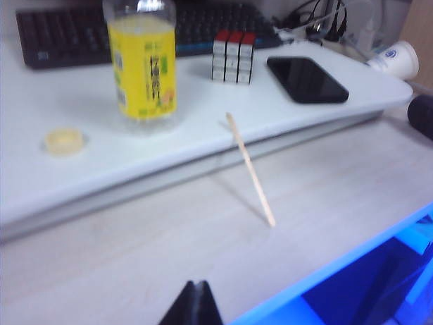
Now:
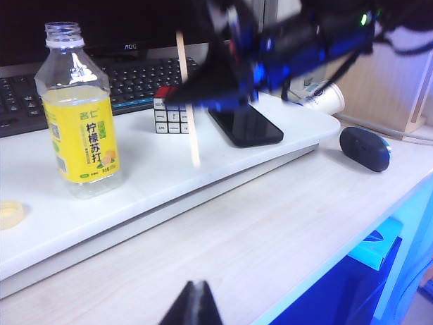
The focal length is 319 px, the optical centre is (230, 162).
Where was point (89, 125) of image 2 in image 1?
[152, 57]
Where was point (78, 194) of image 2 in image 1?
[135, 130]
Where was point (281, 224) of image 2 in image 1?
[336, 189]
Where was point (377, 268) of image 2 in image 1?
[421, 252]
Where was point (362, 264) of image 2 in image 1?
[406, 247]
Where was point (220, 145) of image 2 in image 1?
[277, 99]
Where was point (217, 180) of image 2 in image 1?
[272, 136]
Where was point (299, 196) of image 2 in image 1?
[357, 163]
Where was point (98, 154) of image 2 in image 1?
[158, 90]
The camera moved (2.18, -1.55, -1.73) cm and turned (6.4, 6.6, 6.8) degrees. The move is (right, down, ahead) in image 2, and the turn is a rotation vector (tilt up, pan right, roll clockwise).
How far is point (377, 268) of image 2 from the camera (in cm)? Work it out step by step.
In image 1: (421, 252)
Lens distortion: small
Corrected for the turn = (421, 252) rotated by (-6.4, -6.6, -6.8) degrees = (390, 264)
Shift in x = 390 - 377 = 13 px
Pixels from centre = 390 - 230 = 160 px
Depth = (focal length * move right - pixels from centre * move ahead) / shift = (319 * 2.18 - 160 * (-1.73)) / 13 = (695.42 - (-276.8)) / 13 = 972.22 / 13 = 74.8 cm
